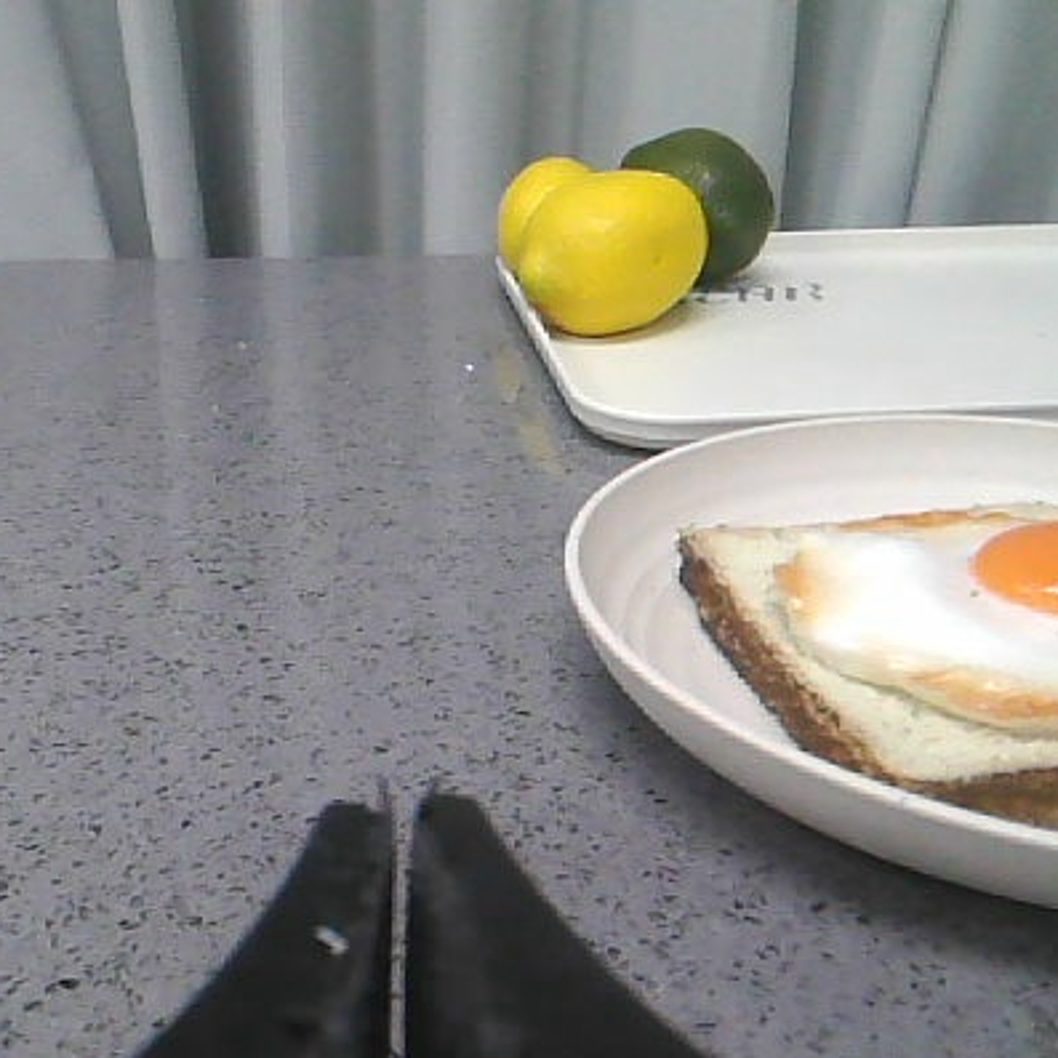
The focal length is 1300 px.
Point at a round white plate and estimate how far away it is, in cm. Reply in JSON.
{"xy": [715, 720], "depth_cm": 22.0}
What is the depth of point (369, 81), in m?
0.68
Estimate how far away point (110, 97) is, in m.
0.67
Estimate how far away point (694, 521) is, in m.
0.34
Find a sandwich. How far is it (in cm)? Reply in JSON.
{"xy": [992, 643], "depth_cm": 25.0}
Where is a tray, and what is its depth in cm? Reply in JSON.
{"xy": [923, 321], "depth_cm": 55.1}
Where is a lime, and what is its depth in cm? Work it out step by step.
Location: (710, 190)
Edges: (670, 135), (753, 259)
Size in pixels = √((753 - 670)² + (259 - 135)²) = 149 px
Actual size ≈ 6.6 cm
Depth = focal length · actual size / size in pixels = 1300 · 6.6 / 149 = 57.6 cm
